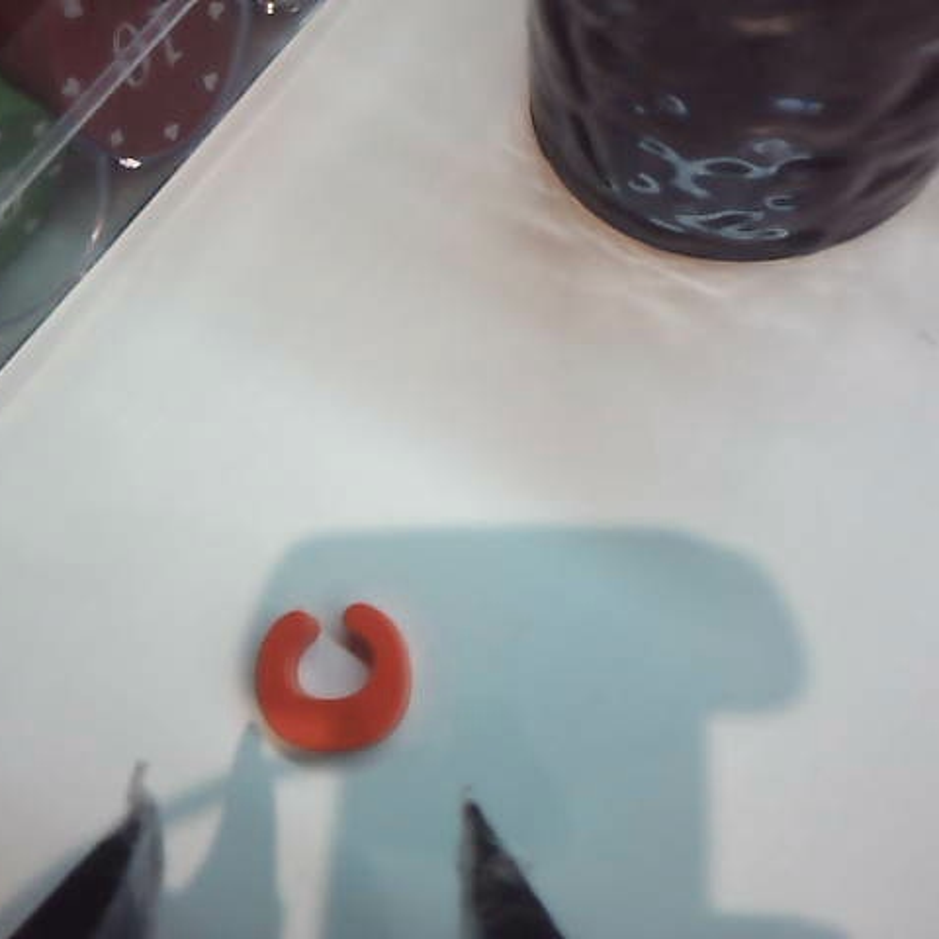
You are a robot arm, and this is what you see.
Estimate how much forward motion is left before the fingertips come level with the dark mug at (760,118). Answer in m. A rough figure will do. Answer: About 0.06 m
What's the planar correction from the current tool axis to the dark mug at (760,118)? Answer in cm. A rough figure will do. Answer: Right 6 cm, then up 6 cm
